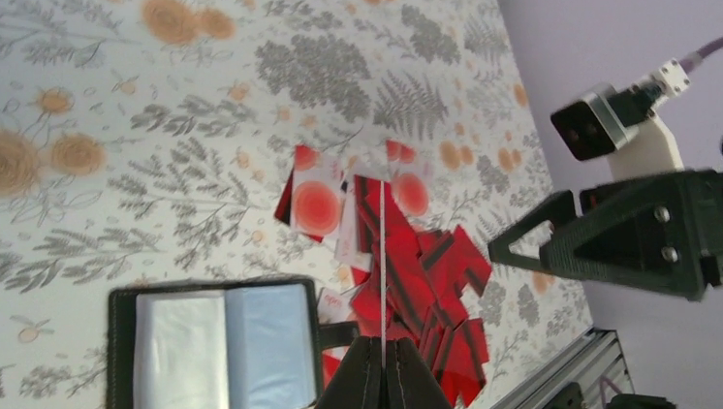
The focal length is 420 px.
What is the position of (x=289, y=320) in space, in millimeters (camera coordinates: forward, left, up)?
(340, 58, -93)

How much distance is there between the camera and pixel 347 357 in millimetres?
79

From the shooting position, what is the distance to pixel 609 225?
0.214 metres

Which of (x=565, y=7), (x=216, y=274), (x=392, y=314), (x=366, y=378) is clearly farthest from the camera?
(x=565, y=7)

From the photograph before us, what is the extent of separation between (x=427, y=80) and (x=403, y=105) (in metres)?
0.078

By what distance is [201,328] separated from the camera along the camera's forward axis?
295 millimetres

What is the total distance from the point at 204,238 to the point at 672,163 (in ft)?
1.064

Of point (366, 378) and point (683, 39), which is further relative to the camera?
point (683, 39)

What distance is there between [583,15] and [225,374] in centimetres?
82.2

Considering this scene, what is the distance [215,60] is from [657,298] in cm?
78.4

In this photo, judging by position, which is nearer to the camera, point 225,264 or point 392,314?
point 225,264

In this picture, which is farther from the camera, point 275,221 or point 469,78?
point 469,78

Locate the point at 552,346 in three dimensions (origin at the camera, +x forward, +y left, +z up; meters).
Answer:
(0.618, -0.289, -0.214)

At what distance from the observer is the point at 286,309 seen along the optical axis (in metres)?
0.341

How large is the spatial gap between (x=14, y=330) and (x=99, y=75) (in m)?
0.178

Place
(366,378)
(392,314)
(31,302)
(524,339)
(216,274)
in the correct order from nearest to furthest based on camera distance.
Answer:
(366,378)
(31,302)
(216,274)
(392,314)
(524,339)

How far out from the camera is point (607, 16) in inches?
28.39

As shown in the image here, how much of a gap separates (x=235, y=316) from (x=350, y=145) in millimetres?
218

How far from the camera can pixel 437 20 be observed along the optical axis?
63.5 cm

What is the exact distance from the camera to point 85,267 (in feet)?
0.901

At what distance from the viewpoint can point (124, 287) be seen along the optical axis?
285mm

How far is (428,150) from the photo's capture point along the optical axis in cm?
53.9

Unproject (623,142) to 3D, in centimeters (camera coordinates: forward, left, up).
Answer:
(25.3, -16.3, 3.8)
